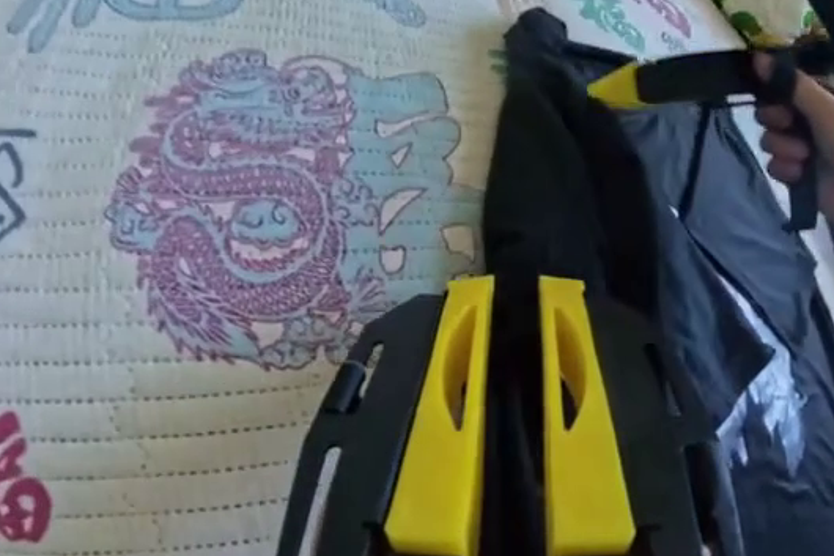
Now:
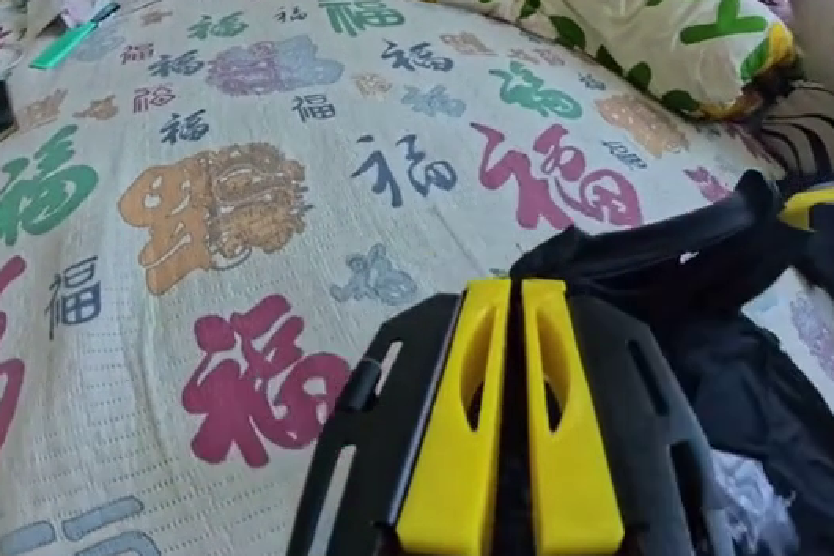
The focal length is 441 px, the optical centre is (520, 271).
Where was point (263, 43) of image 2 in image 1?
out of view
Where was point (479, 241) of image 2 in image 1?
out of view
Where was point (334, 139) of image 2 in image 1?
out of view
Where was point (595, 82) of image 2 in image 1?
out of view
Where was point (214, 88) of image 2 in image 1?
out of view
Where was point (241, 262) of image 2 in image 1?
out of view
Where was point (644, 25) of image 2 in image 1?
out of view
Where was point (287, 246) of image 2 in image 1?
out of view
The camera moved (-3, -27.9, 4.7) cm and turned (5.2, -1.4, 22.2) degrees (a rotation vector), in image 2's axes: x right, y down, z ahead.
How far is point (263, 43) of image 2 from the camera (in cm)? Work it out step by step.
In image 1: out of view, so can't triangulate
Depth ~ 52.7 cm
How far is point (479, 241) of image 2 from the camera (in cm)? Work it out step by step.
In image 1: out of view, so can't triangulate
Depth ~ 41.1 cm
